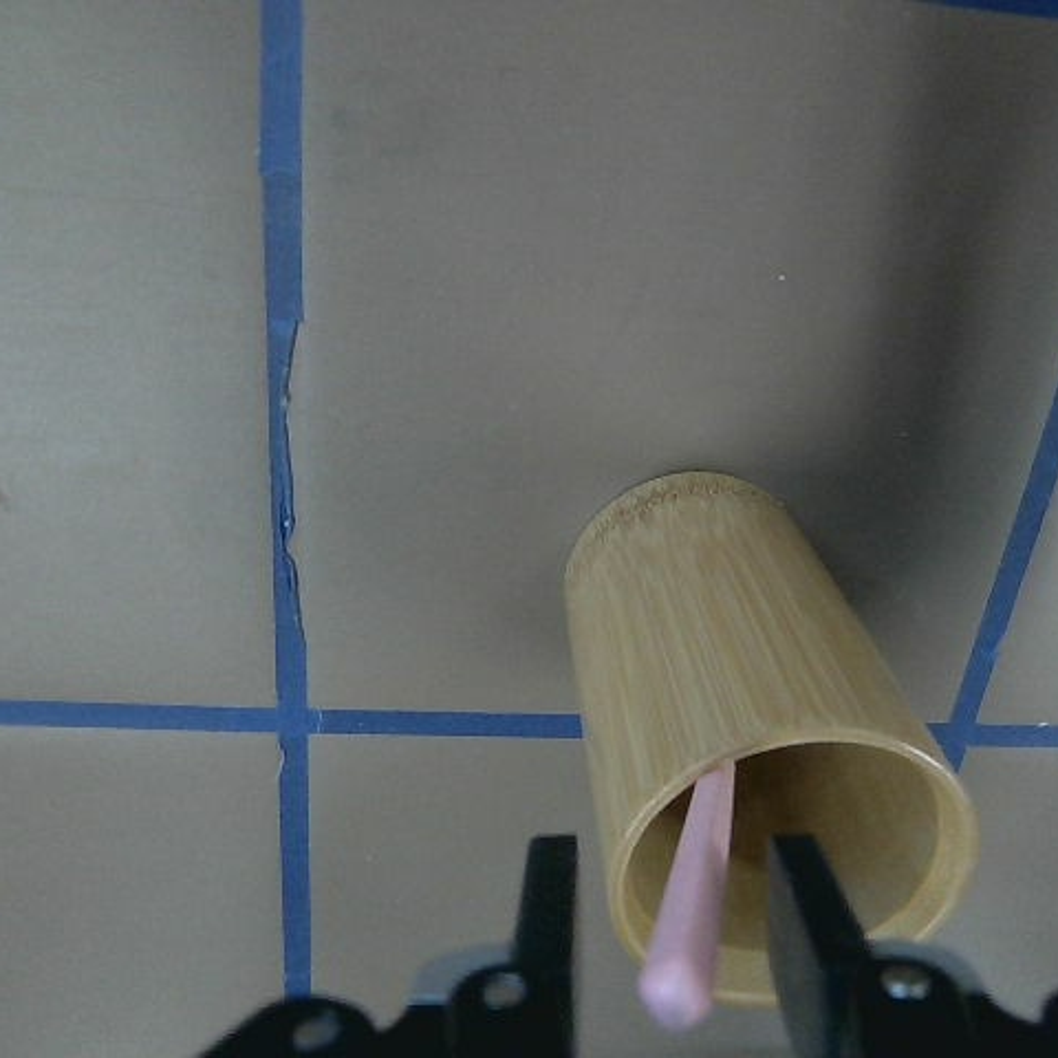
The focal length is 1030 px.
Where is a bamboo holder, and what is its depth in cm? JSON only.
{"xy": [735, 640], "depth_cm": 23.6}
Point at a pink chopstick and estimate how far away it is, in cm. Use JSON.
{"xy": [684, 907], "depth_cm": 14.4}
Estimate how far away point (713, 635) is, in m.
0.240
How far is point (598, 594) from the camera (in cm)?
28.7
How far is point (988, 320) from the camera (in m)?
0.303
